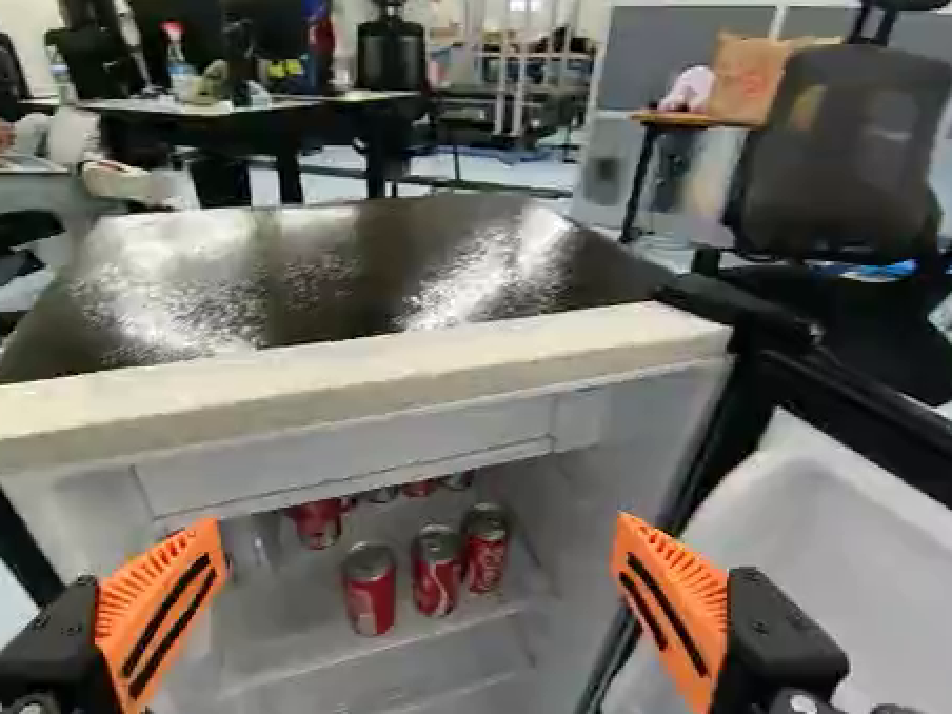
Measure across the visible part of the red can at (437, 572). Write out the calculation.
Actual size ≈ 10.3 cm
Opposite edges: (437, 525), (437, 616)
Apparent size = 616 - 525 = 91 px
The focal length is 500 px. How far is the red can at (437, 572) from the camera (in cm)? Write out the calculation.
Distance = focal length · actual size / apparent size = 500 · 10.3 / 91 = 56.6 cm
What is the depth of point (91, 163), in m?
1.531
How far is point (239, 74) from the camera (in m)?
1.643
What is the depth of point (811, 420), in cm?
28.4
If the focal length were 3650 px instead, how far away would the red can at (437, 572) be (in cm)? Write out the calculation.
Distance = focal length · actual size / apparent size = 3650 · 10.3 / 91 = 413.1 cm
